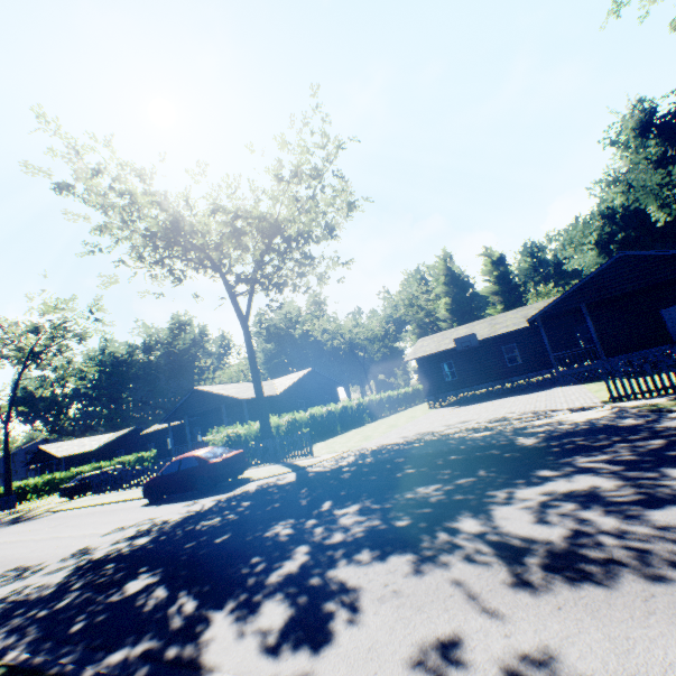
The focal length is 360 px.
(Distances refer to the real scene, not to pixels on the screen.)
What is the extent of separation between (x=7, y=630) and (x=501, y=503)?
25.4ft

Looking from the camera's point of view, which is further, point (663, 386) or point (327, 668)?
point (663, 386)

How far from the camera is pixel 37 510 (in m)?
25.6

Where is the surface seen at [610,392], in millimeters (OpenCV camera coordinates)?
(8845, 1783, 11484)

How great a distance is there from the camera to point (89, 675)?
3.62 m

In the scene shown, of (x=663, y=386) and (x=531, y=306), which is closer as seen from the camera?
(x=663, y=386)

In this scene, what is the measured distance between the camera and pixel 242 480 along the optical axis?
14.7 metres

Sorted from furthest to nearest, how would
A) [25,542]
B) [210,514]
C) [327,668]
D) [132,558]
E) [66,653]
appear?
[25,542] > [210,514] > [132,558] > [66,653] > [327,668]

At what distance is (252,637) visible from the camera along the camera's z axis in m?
3.75

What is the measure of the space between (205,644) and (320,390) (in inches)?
1418

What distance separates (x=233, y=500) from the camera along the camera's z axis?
11309 mm

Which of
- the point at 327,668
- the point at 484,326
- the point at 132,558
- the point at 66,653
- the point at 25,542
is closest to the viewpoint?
the point at 327,668

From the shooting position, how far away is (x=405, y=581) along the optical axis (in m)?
4.06

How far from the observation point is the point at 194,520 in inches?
387

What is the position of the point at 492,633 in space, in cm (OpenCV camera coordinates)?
(125, 239, 292)

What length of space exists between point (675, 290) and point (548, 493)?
85.7 feet

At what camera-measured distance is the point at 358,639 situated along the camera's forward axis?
10.8 feet

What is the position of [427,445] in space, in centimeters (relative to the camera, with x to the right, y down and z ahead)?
(305, 365, 1218)

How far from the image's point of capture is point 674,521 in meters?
3.83

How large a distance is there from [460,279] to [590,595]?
62.8 metres

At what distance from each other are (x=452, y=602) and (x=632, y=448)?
17.7 feet

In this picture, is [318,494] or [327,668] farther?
[318,494]

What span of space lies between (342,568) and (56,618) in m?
4.53
